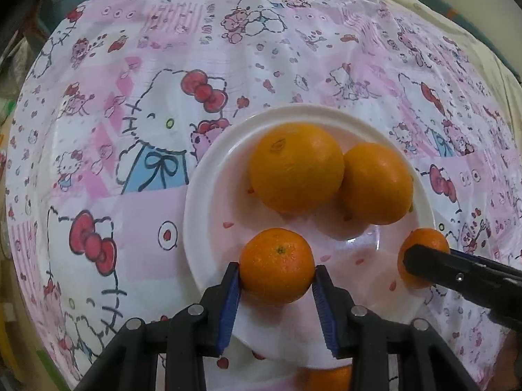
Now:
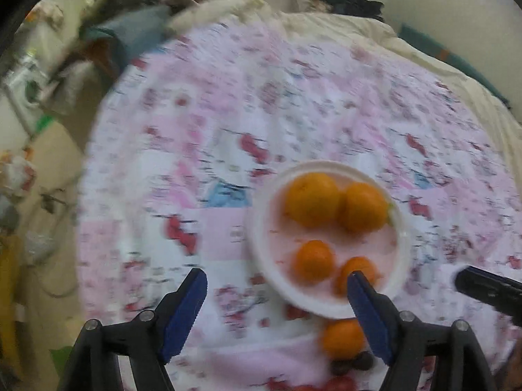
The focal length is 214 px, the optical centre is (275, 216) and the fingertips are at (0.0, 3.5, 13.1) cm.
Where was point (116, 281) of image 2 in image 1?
[43, 307]
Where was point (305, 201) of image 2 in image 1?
[280, 170]
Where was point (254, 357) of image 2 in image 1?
out of view
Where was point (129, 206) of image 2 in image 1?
[42, 205]
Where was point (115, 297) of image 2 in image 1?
[48, 326]
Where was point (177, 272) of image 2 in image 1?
[90, 305]
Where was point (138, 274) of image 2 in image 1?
[56, 303]
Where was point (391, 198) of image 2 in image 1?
[411, 167]
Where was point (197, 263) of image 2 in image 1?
[115, 287]
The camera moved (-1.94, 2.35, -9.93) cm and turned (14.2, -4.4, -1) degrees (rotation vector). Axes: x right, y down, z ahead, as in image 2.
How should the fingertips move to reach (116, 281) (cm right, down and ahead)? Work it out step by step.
Match in image 1: (43, 307)
Lens distortion: too large to triangulate
Depth by eye ≈ 17.5 cm
Right of the camera ≈ -17.2 cm
Down from the camera ≈ 7.0 cm
Offset = (right, down, depth) − fingertips = (-17.2, 7.0, 17.5) − (0.0, 3.5, 13.1) = (-17.2, 3.5, 4.4) cm
Between the fingers? no
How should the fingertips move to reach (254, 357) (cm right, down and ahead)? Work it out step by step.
Match in image 1: out of view, so can't triangulate
Depth by eye ≈ 17.0 cm
Right of the camera ≈ -2.1 cm
Down from the camera ≈ 13.4 cm
Offset = (right, down, depth) − fingertips = (-2.1, 13.4, 17.0) − (0.0, 3.5, 13.1) = (-2.1, 9.9, 3.9) cm
Between the fingers? no
